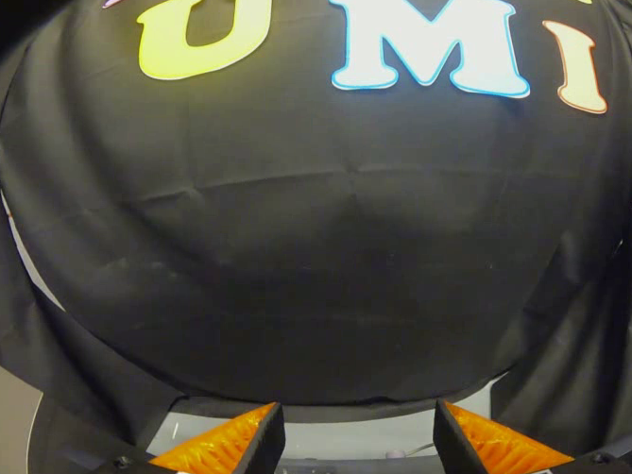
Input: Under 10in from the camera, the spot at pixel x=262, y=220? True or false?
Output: false
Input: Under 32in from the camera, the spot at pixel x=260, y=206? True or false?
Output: true
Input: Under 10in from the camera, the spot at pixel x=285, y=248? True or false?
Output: false
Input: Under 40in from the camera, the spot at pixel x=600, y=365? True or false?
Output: true
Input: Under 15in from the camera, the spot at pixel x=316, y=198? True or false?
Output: false
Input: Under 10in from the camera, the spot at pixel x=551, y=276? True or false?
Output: false
